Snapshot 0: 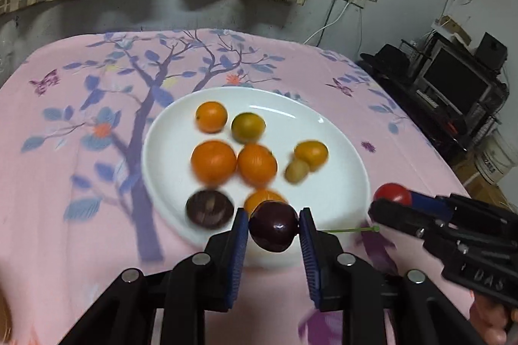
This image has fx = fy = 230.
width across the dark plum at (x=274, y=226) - 26 mm
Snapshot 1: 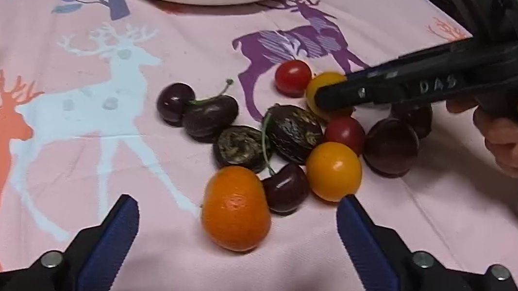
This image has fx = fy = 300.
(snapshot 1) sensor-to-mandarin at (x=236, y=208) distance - 134 mm
